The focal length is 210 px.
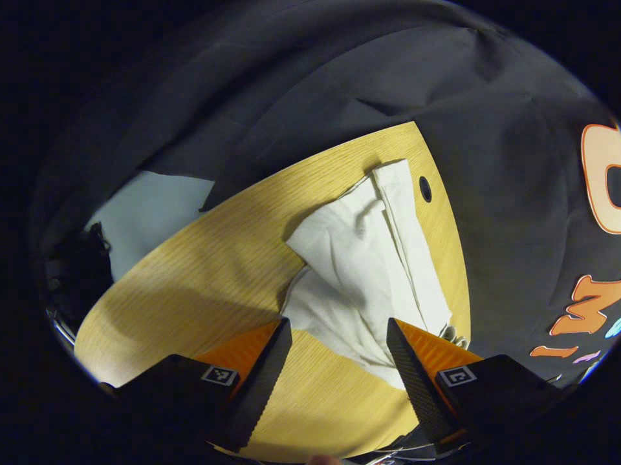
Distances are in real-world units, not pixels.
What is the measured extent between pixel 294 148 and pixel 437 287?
429mm

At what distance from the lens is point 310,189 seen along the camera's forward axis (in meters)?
0.168

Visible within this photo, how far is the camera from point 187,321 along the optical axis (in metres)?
0.099

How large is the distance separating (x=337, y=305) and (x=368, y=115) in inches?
14.67

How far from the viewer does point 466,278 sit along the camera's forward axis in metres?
0.531

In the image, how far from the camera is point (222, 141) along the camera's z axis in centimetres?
44.4

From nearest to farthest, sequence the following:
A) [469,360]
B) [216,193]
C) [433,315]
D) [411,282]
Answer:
[469,360] → [411,282] → [433,315] → [216,193]

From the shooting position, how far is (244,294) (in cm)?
12.6

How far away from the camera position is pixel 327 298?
6.27 inches

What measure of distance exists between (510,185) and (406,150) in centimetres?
27.6

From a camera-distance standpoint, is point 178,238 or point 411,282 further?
point 411,282

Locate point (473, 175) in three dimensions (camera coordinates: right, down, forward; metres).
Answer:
(0.376, -0.157, 0.354)

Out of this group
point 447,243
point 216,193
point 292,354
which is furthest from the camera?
point 216,193

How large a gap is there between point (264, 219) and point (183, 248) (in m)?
0.060

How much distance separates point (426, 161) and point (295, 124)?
0.295m

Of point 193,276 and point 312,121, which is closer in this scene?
point 193,276

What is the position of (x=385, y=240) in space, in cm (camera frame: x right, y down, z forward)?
(8.4, 1.0, 21.9)

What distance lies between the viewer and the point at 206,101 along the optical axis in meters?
0.278

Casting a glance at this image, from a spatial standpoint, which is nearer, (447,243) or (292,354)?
(292,354)

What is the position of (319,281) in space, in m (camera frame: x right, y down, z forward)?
(0.007, 0.044, 0.158)

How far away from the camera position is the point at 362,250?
183mm

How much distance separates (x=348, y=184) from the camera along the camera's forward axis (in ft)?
0.649
